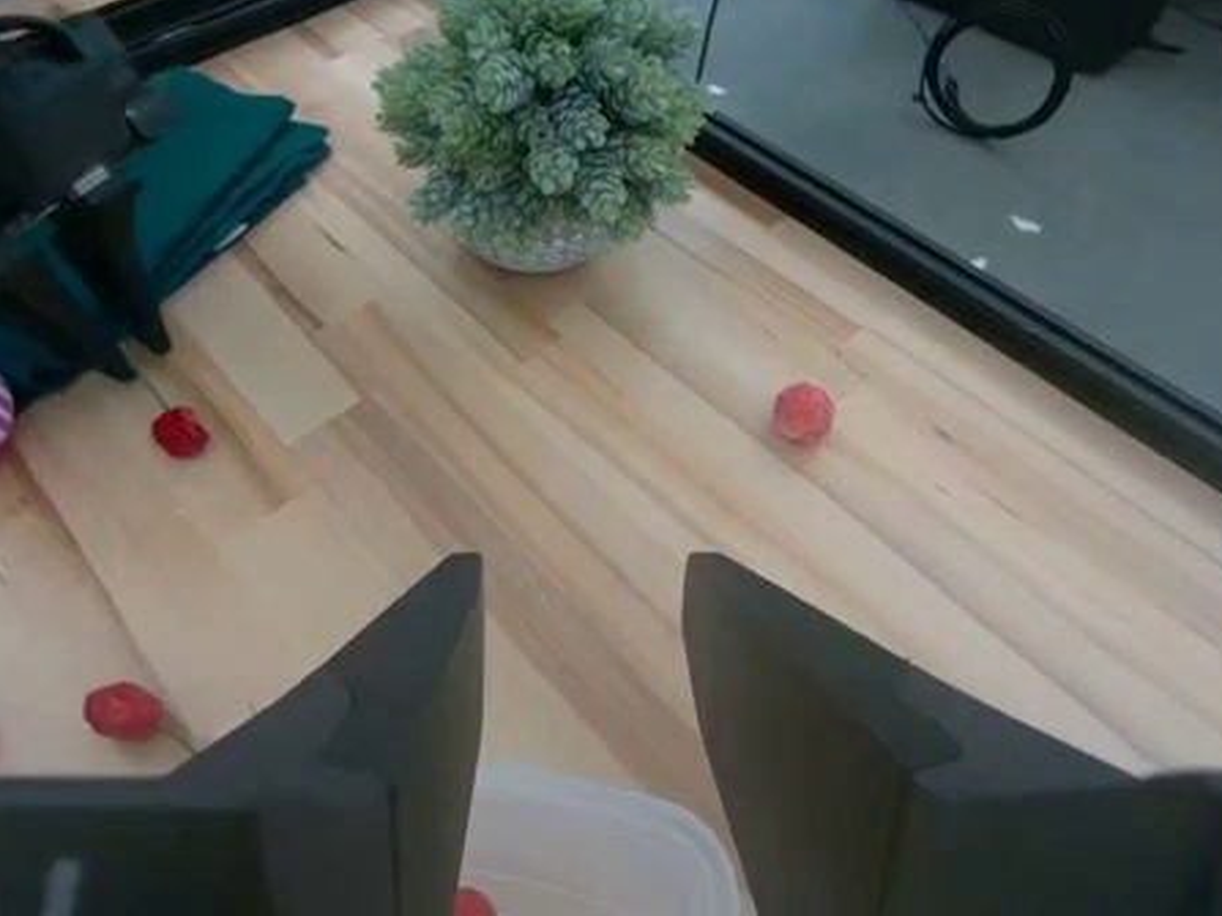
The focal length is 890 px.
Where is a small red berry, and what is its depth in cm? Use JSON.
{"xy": [121, 709], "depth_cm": 30.7}
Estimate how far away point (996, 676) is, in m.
0.335
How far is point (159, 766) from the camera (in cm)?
31.7
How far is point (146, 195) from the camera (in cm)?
48.2
